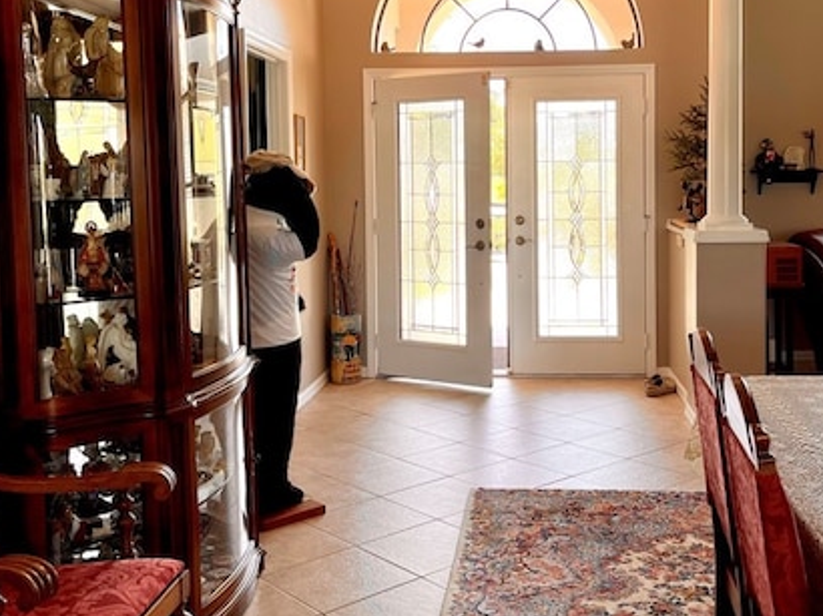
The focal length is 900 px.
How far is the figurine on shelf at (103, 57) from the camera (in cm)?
246.7
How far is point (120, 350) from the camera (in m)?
2.509
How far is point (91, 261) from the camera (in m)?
2.473
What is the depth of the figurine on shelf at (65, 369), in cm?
240.0
